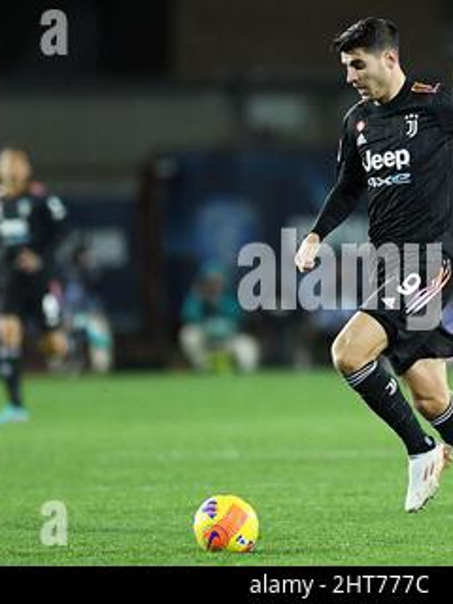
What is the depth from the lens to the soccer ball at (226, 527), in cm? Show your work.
Edge pixels: (192, 523), (259, 523)
True size parallel to the image plane ≈ 29.6 cm
Apparent size = 259 − 192 = 67 px
Focal length ≈ 2010 px
Distance from the camera = focal length × true size / apparent size = 2010 × 29.6 / 67 = 888.0 cm
